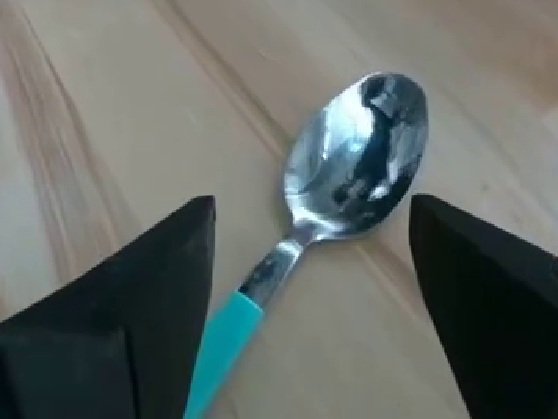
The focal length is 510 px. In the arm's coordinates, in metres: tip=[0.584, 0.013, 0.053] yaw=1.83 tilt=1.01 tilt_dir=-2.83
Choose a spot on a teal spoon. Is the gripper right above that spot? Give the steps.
Teal spoon: pixel (318, 217)
Going straight down, the gripper lands at: (326, 292)
Error right in the picture: about -0.001 m
Error up in the picture: about 0.021 m
Picture right, in the arm's axes = (cos(yaw), sin(yaw)) = (cos(1.83), sin(1.83)) = (-0.256, 0.967)
Picture up, in the arm's axes = (-sin(yaw), cos(yaw)) = (-0.967, -0.256)
Move = error right * picture right + error up * picture up = -0.001 * (-0.256, 0.967) + 0.021 * (-0.967, -0.256) = (-0.020, -0.006) m
New position = tip + move = (0.584, 0.013) + (-0.020, -0.006) = (0.564, 0.007) m
Length of the move = sqrt((-0.020)^2 + (-0.006)^2) = 0.021 m
Lined up (within 0.02 m)? 0.021 >= 0.02, so no
